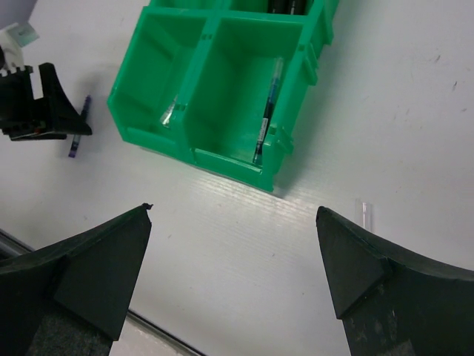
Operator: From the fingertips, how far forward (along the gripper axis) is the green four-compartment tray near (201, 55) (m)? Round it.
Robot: approx. 0.24 meters
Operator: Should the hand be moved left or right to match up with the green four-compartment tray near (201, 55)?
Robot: left
